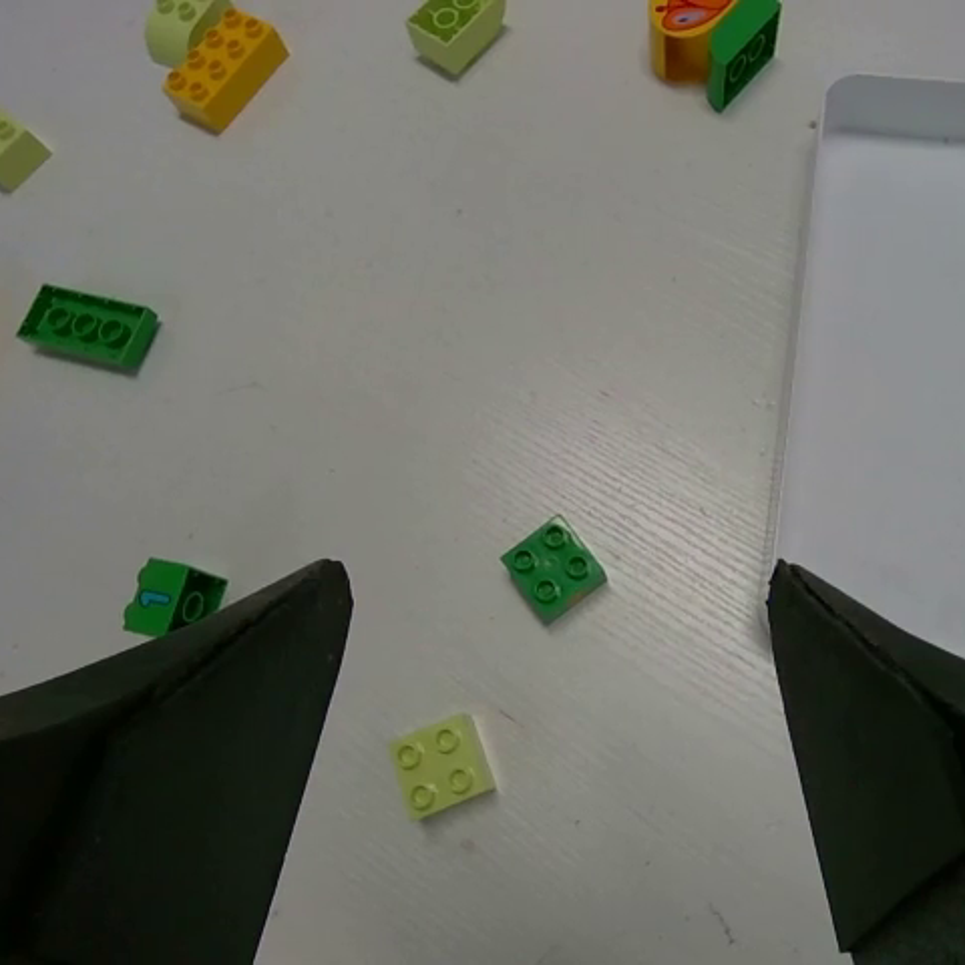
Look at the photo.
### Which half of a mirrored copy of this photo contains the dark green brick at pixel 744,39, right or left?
left

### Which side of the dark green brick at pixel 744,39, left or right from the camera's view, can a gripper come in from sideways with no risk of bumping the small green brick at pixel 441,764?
right

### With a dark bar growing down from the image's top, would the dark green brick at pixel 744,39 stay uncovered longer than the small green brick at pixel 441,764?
no

